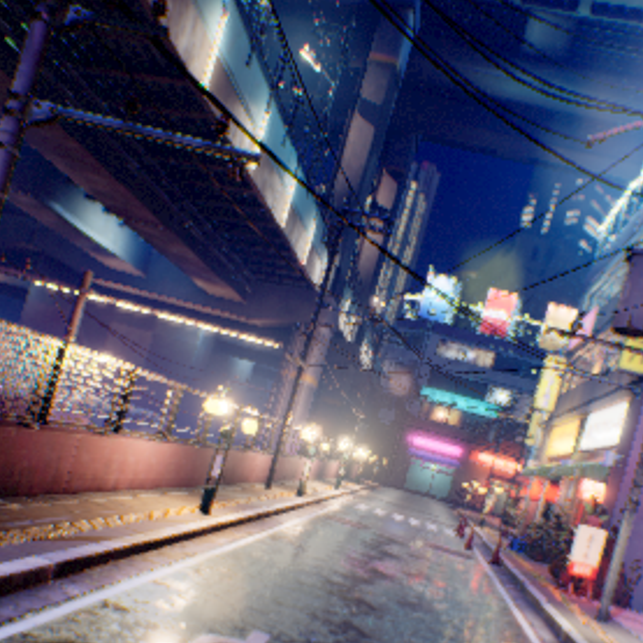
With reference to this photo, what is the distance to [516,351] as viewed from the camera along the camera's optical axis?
68.6 metres

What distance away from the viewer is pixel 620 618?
578 inches

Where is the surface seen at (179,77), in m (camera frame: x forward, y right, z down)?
(19.20, -3.35, -5.62)

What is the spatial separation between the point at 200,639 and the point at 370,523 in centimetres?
1754

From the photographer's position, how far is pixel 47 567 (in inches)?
280

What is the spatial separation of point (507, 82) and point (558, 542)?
104 feet

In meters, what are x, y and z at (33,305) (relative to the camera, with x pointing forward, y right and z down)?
(51.55, -19.25, -0.60)

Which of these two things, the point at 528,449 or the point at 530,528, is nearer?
the point at 530,528

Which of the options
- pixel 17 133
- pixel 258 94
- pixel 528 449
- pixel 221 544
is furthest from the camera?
pixel 528 449

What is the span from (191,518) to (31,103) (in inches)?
298

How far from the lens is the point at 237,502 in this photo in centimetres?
1713

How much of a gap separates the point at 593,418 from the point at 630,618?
9.87 meters

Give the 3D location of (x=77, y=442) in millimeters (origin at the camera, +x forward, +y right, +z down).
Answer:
(11515, -3765, 1955)

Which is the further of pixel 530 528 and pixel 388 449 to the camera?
pixel 388 449

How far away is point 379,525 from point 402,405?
45757 millimetres

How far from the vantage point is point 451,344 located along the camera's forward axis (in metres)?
70.2

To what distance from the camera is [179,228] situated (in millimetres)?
28704

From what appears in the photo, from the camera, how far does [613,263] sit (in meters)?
28.5

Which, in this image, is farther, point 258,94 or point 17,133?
point 258,94

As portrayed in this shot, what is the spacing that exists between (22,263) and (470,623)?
37484 mm

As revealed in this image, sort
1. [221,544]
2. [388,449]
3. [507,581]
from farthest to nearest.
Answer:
[388,449], [507,581], [221,544]

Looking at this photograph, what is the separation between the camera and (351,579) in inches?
475

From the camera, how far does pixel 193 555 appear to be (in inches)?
414
